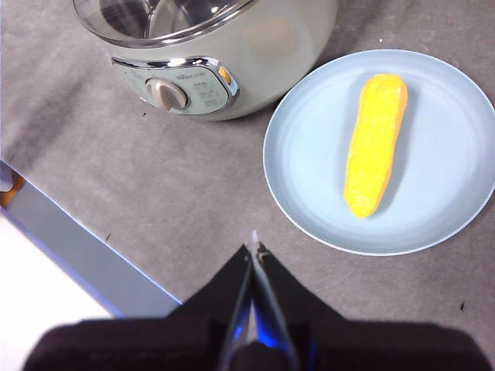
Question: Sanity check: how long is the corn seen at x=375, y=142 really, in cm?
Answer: about 13.1 cm

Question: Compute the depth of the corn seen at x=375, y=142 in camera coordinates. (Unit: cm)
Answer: about 29.7 cm

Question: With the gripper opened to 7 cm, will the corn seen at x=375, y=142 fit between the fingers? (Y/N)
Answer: Y

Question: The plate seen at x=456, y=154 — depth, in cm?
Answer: about 30.5 cm

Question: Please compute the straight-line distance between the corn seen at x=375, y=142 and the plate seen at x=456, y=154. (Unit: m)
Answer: about 0.074 m

